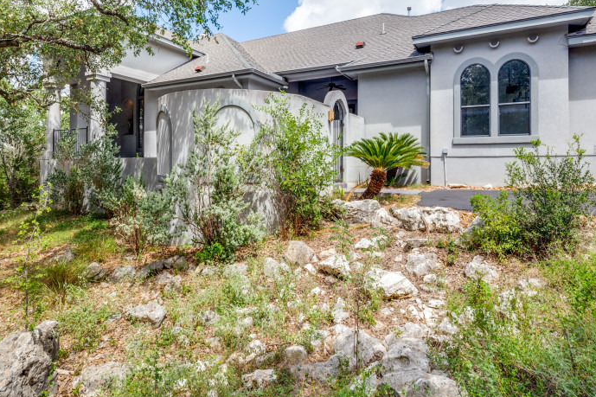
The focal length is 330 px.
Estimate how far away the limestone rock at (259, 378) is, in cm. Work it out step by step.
Endpoints: (243, 385), (274, 371)
Real size: about 29.1 cm
Size in pixels = sqrt((274 - 243)^2 + (385 - 371)^2) = 34 px
Depth = focal length * real size / size in pixels = 330 * 29.1 / 34 = 282.4 cm
